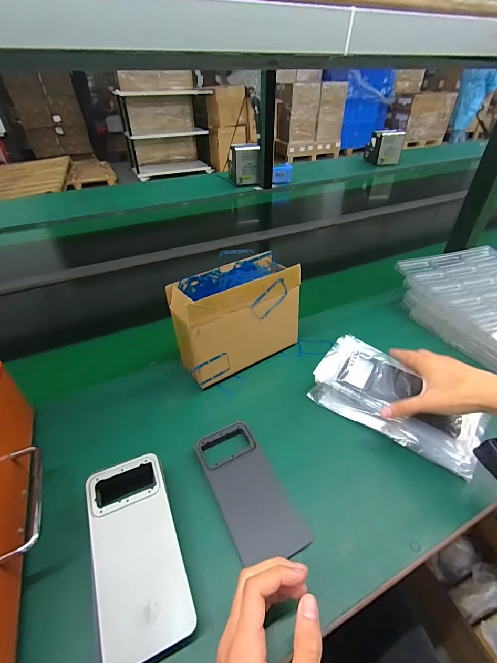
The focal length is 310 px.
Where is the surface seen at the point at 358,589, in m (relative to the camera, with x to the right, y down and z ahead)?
(0.103, 0.241, 0.293)

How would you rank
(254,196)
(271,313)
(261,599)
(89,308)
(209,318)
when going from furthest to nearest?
(89,308)
(254,196)
(271,313)
(209,318)
(261,599)

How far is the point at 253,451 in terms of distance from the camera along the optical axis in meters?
0.397

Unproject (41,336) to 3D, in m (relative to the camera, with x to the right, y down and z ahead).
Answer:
(-1.051, 0.025, 1.591)

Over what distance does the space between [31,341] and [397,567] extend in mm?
1749

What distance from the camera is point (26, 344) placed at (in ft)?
5.001

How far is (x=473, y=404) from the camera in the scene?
0.333 meters

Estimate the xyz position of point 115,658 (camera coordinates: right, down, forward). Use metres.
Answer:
(-0.104, 0.256, 0.245)

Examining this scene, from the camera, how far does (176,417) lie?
0.445 m

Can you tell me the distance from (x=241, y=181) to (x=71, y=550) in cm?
138.2

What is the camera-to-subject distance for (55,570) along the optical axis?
306mm

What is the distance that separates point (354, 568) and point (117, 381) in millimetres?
398

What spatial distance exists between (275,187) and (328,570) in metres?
1.343

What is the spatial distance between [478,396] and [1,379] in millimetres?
536

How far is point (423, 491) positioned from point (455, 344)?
29.0 cm

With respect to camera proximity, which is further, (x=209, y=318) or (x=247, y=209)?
(x=247, y=209)

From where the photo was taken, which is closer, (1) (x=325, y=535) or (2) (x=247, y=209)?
(1) (x=325, y=535)

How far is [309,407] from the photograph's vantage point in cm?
44.9

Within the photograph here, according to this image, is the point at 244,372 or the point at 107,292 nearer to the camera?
the point at 244,372

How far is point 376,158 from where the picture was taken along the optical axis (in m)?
1.645

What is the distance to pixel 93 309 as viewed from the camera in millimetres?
1762

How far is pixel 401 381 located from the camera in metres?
0.438

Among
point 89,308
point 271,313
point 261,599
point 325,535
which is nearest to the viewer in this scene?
point 261,599
